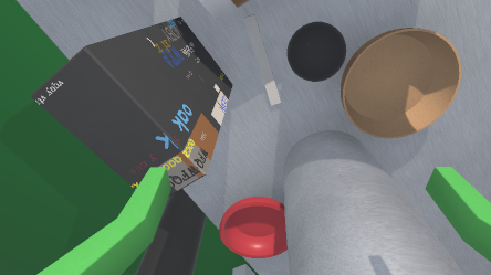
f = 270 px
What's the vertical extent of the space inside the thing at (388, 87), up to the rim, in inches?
Around 0.9in.
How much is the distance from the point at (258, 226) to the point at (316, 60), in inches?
Around 8.0in.
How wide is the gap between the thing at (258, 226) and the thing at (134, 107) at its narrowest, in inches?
Around 4.1in.
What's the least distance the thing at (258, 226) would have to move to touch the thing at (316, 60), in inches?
Around 5.1in.
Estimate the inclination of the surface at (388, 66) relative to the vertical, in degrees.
Around 90°.
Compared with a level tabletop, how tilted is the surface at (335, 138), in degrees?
Around 85°.
